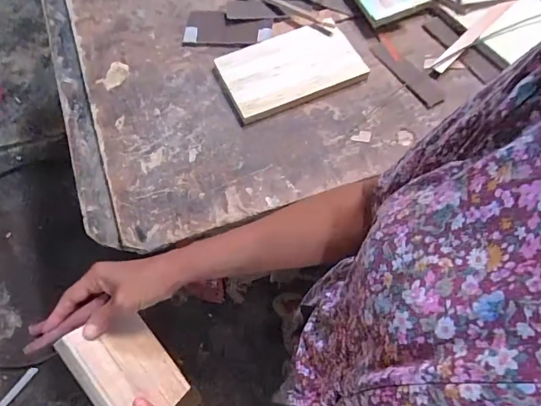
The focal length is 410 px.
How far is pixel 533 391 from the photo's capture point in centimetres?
18.3

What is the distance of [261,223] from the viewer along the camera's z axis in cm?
41.0

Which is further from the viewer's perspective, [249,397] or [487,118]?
[249,397]

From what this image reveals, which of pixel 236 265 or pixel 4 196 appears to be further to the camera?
pixel 4 196

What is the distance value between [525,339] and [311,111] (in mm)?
570

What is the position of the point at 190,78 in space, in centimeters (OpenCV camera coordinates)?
(-14.6, -22.1, 75.5)

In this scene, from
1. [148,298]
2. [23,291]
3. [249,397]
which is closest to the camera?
[148,298]

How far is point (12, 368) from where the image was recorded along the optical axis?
122.5 cm

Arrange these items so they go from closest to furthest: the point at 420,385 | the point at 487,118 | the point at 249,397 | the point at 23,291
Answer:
1. the point at 420,385
2. the point at 487,118
3. the point at 249,397
4. the point at 23,291

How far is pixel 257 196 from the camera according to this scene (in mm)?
650

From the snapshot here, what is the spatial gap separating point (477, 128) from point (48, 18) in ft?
2.899

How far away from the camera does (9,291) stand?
1.339m

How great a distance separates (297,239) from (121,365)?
0.715 ft

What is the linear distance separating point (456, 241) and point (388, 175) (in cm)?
13.7

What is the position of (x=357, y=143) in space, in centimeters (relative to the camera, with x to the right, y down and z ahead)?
(13.9, -9.4, 69.5)

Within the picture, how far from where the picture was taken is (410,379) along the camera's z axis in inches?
8.89

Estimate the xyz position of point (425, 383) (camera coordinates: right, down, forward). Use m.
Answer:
(0.081, 0.096, 0.219)

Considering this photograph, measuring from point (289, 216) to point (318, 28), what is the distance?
0.496 metres

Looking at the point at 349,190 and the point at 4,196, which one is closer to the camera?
the point at 349,190

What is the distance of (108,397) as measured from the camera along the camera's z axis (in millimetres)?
366

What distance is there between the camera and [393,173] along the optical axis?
357 mm

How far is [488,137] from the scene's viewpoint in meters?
0.254

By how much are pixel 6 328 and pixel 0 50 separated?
125.3 centimetres
